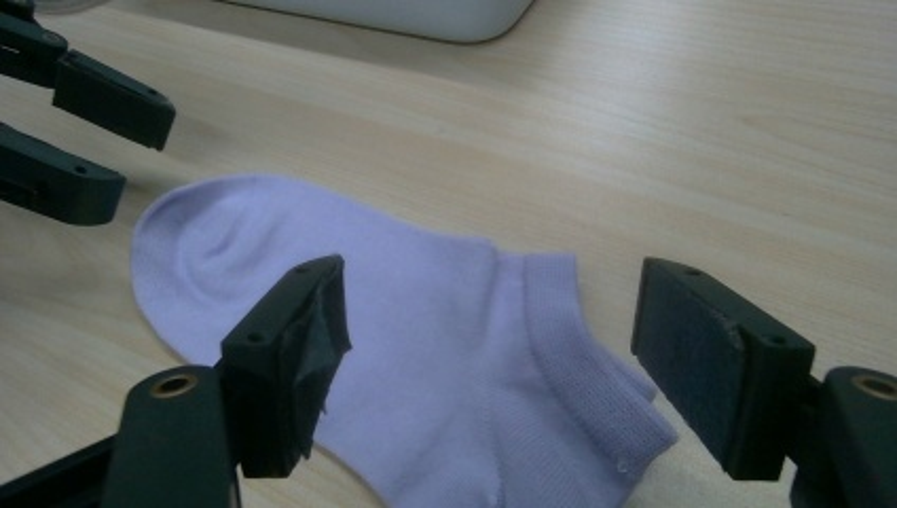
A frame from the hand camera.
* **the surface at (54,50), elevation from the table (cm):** 6.0
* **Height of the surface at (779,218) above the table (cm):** 0.0
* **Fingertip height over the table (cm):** 4.9
